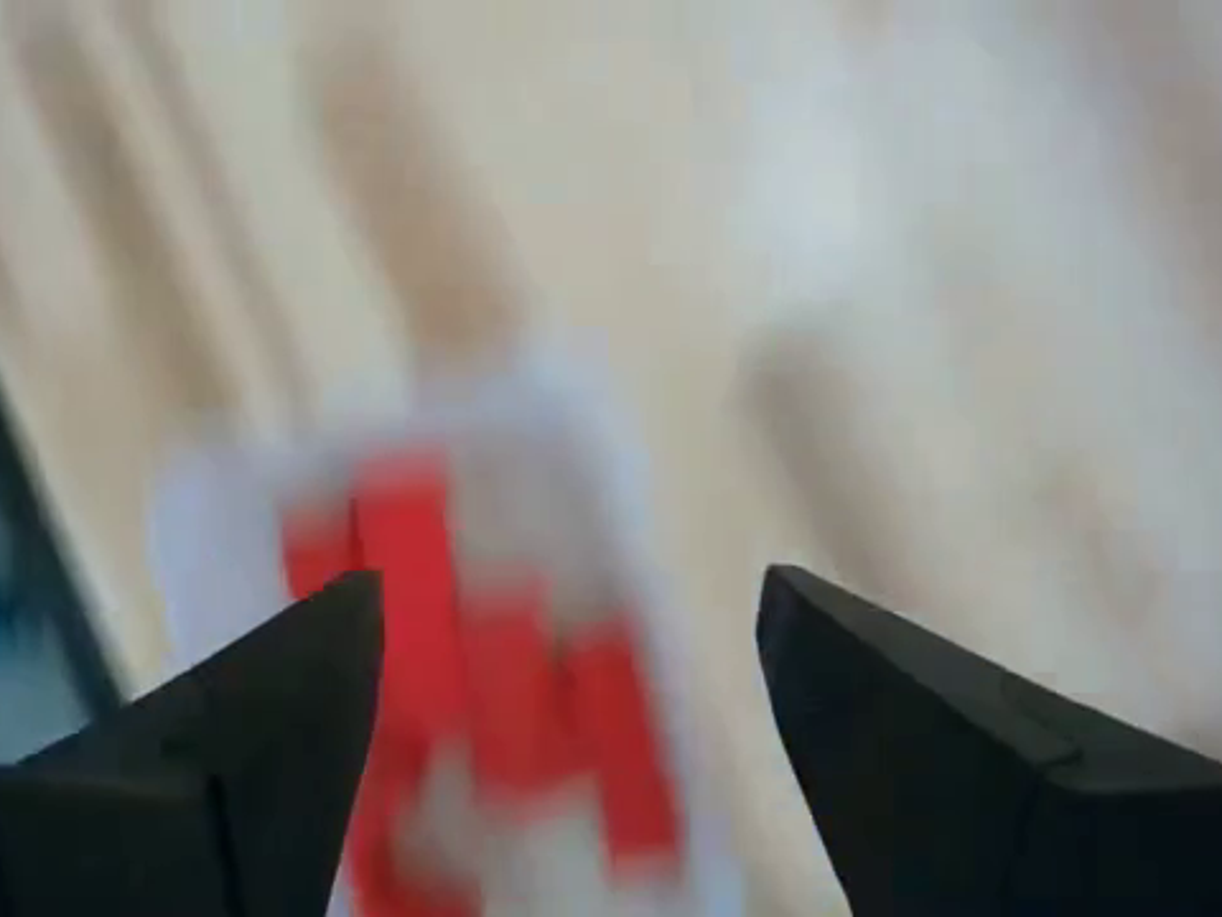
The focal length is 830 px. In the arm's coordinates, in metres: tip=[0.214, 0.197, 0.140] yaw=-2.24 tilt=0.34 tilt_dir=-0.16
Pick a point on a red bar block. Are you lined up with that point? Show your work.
Red bar block: at (614, 714)
Spot straight below the gripper: (611, 491)
Gap right in the picture ≈ 0.001 m
Gap up in the picture ≈ -0.072 m
Picture right, in the arm's axes = (cos(yaw), sin(yaw)) = (cos(-2.24), sin(-2.24)) = (-0.620, -0.784)
Picture up, in the arm's axes = (-sin(yaw), cos(yaw)) = (0.784, -0.620)
Move = gap right · picture right + gap up · picture up = 0.001 · (-0.620, -0.784) + (-0.072) · (0.784, -0.620) = (-0.057, 0.044) m
New position = tip + move = (0.214, 0.197) + (-0.057, 0.044) = (0.157, 0.241) m
Length of the move = √((-0.057)² + 0.044²) = 0.072 m
Lined up (within 0.02 m)? 0.072 ≥ 0.02, so no
